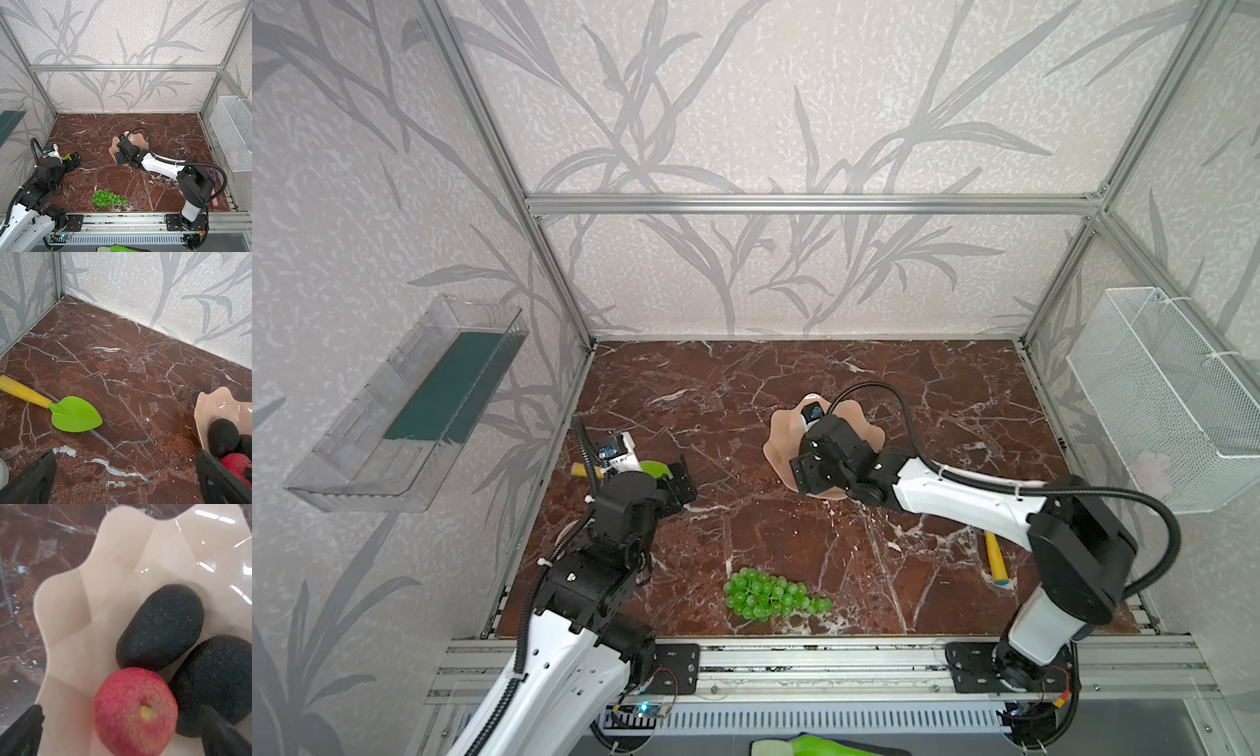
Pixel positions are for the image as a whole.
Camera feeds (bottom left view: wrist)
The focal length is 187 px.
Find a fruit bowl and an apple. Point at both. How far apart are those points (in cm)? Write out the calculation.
Fruit bowl: at (218, 555), depth ≈ 18.6 cm
Apple: at (134, 714), depth ≈ 11.5 cm
Offset across the image ≈ 14.3 cm
Depth offset = 18.6 - 11.5 = 7.1 cm
Straight-line distance = sqrt(offset across the image^2 + depth offset^2) = sqrt(14.3^2 + 7.1^2) = 16.0 cm
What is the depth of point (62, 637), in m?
0.159
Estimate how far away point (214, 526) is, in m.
0.177
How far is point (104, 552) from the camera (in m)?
0.178
